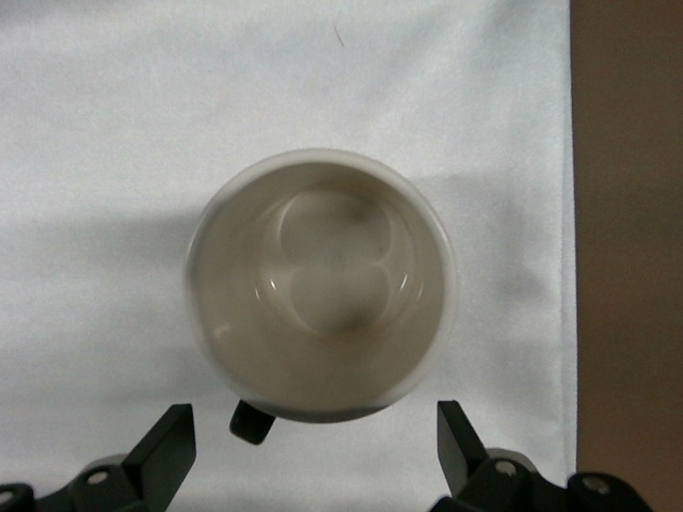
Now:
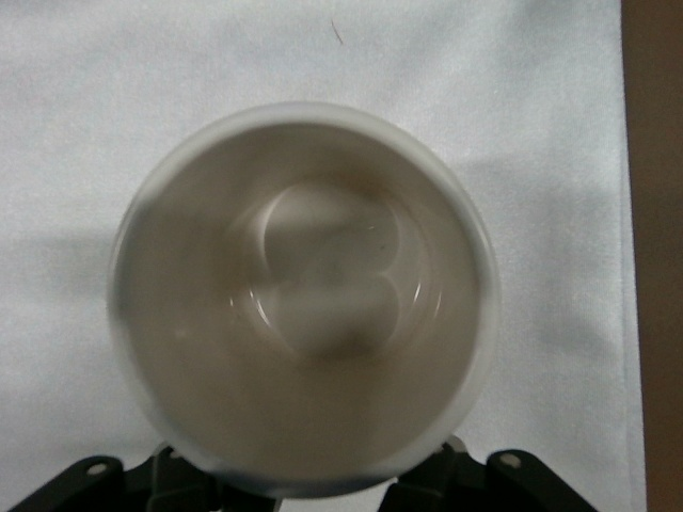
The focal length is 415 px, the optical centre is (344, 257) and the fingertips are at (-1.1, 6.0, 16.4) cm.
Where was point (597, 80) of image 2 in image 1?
[546, 83]
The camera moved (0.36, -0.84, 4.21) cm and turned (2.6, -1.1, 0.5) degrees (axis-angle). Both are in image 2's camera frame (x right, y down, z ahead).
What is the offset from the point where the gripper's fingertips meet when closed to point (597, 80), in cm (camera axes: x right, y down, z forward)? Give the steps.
In image 1: (546, 83)
Lens distortion: small
Corrected for the turn = (546, 83) rotated by (-2.6, 1.1, -0.5) degrees = (551, 101)
Shift in x = 551 − 597 = -46 px
Pixels from centre = 551 − 344 = 207 px
Depth = (focal length × move right − pixels from centre × move ahead) ÷ shift = (415 × 0.36 − 207 × 4.21) ÷ (-46) = (149.4 − 871.47) ÷ (-46) = -722.07 ÷ (-46) = 15.7 cm
Right of the camera ≈ 9.7 cm
Down from the camera ≈ -6.8 cm
From the fingertips = (right, down, depth) − fingertips = (9.7, -6.8, 15.7) − (-1.1, 6.0, 16.4) = (10.8, -12.8, -0.7) cm
Between the fingers? no
